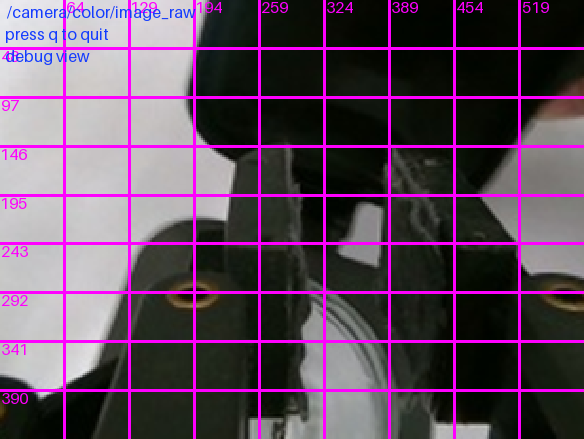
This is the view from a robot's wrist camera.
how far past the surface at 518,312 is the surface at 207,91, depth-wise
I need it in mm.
Around 66 millimetres.

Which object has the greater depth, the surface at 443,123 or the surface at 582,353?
The surface at 443,123.

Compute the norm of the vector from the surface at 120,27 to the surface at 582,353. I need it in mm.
Around 267 millimetres.

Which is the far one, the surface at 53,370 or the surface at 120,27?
The surface at 120,27.

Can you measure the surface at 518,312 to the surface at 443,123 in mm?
Around 75 millimetres.

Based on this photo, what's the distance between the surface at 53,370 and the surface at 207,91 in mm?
Around 117 millimetres.

